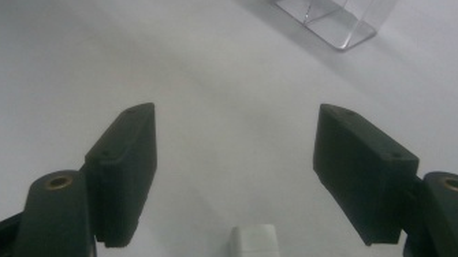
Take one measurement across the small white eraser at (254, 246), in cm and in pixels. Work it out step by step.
Real size ≈ 2.1 cm
Edges: (230, 246), (278, 246)
Apparent size = 278 − 230 = 48 px
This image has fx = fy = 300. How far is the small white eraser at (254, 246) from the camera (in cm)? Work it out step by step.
Depth = focal length × real size / apparent size = 300 × 2.1 / 48 = 13.1 cm
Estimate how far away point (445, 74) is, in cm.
24.2
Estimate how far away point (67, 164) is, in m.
0.169
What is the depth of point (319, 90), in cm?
21.9
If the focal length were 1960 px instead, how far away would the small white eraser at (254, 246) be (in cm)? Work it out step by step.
Depth = focal length × real size / apparent size = 1960 × 2.1 / 48 = 85.8 cm
